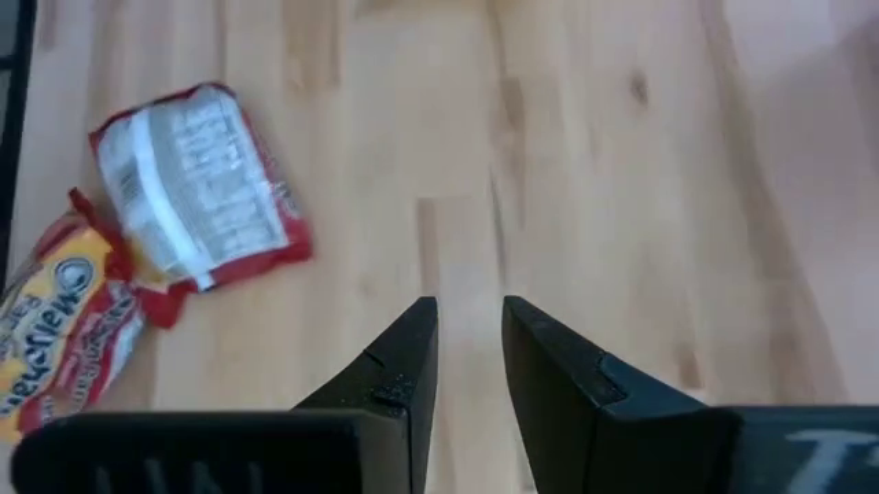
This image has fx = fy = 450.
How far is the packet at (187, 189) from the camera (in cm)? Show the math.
Actual size ≈ 11.6 cm
Endpoints: (145, 105), (233, 282)
Apparent size = √((233 - 145)² + (282 - 105)²) = 198 px
Distance = focal length × actual size / apparent size = 450 × 11.6 / 198 = 26.4 cm
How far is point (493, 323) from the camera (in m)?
0.229
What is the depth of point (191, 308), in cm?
27.2
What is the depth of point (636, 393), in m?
0.063
